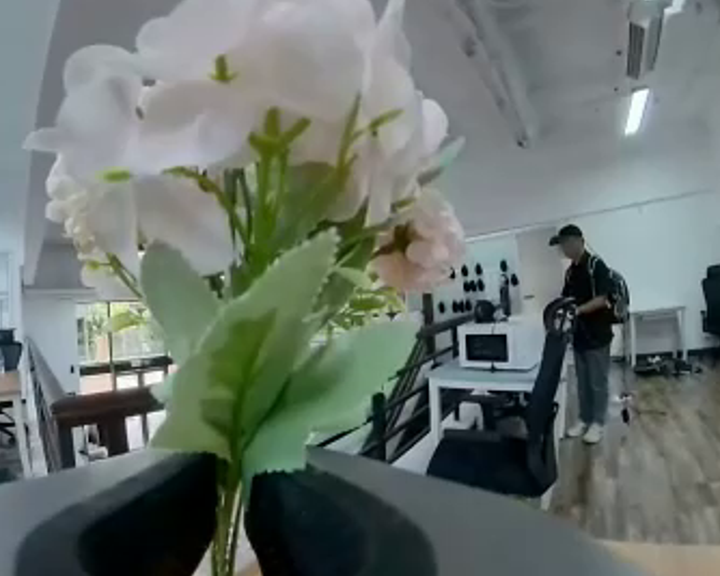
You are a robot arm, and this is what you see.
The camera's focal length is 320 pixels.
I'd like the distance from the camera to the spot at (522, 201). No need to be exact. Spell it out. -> eighteen feet
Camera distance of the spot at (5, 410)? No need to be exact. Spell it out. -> six feet
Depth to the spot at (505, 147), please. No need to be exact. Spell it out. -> eighteen feet
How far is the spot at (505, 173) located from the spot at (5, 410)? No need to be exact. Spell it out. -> twenty-five feet
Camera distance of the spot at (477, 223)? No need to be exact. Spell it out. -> twenty feet
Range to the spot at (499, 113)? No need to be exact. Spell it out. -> fourteen feet
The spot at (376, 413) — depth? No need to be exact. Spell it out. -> six feet
